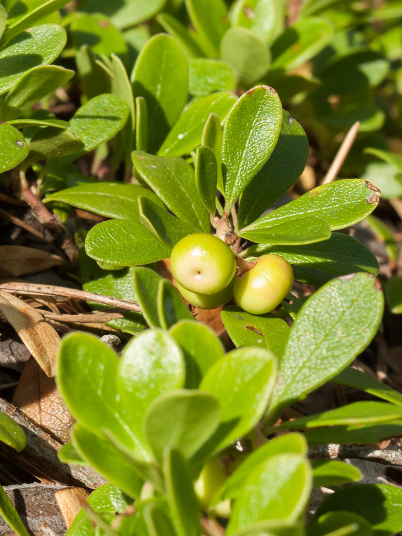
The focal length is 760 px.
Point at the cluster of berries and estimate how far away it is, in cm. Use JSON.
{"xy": [221, 278], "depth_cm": 9.7}
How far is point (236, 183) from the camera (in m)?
0.109
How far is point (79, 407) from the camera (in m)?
0.083
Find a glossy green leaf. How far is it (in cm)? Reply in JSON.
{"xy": [328, 335], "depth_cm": 9.1}
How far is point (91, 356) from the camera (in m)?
0.085
